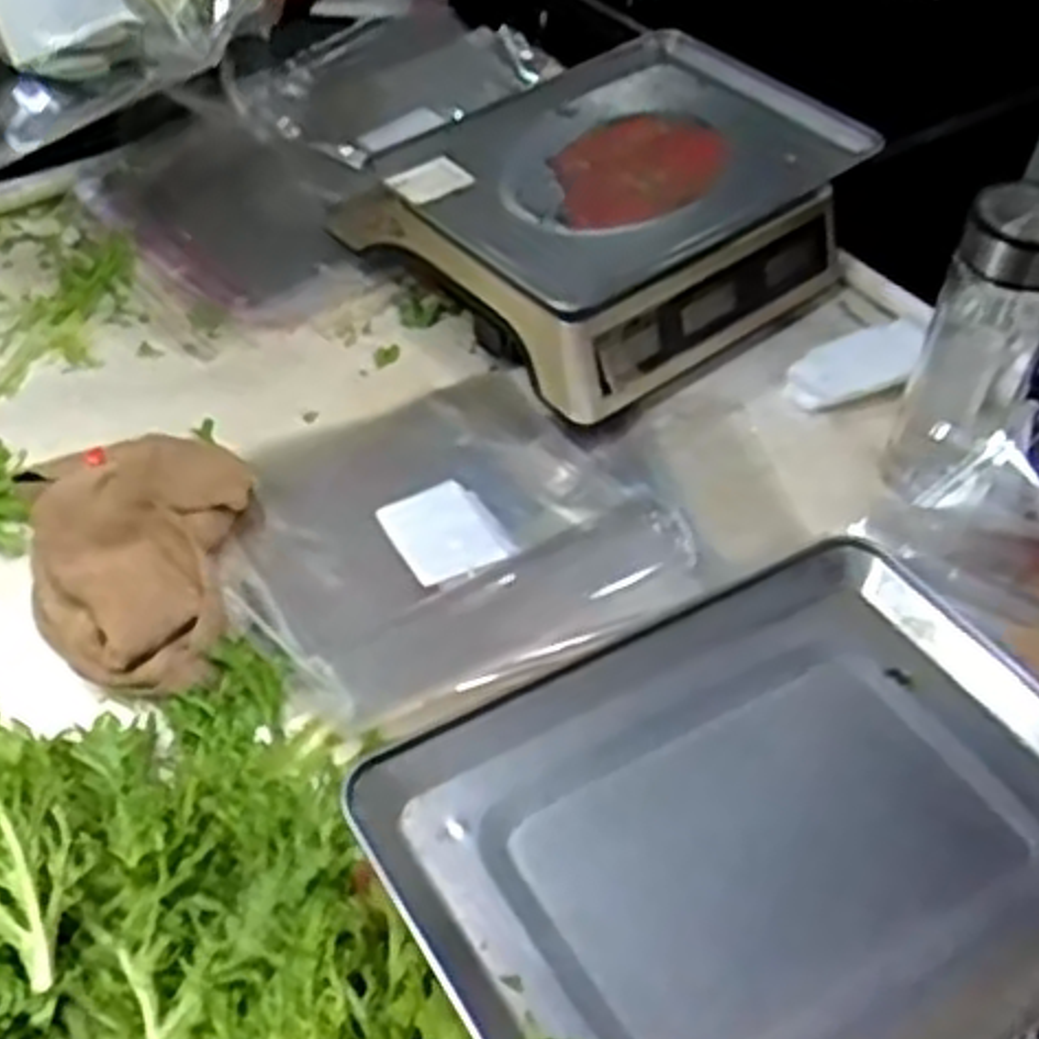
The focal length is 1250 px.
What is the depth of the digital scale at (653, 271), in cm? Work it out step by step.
Opposite edges: (331, 226), (879, 139)
Actual span ≈ 42.8 cm
Span in pixels = sqrt((879 - 331)^2 + (226 - 139)^2) = 555 px
Depth = focal length * actual span / span in pixels = 1250 * 42.8 / 555 = 96.4 cm
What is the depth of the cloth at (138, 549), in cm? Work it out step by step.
Opposite edges: (143, 435), (142, 695)
Actual span ≈ 16.2 cm
Span in pixels = sqrt((143 - 142)^2 + (695 - 435)^2) = 260 px
Depth = focal length * actual span / span in pixels = 1250 * 16.2 / 260 = 77.9 cm
